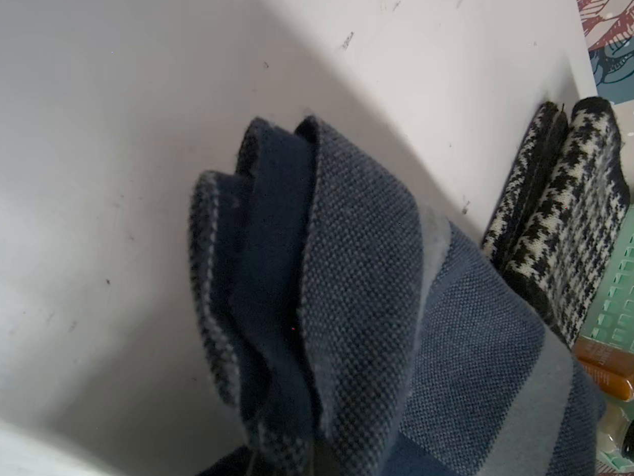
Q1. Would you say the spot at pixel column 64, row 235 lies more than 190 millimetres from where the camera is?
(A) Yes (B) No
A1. B

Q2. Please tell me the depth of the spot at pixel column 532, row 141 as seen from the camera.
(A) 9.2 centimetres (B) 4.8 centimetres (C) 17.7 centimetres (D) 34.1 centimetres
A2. D

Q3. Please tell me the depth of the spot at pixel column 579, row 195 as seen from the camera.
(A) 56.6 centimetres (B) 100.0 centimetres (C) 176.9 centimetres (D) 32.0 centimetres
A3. D

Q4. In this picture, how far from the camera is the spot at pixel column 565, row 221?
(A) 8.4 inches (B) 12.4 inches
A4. B

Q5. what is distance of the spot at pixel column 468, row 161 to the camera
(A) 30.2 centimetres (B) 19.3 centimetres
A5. A

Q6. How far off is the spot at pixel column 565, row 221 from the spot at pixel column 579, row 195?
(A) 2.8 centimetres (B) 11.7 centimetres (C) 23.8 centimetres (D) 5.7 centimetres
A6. A

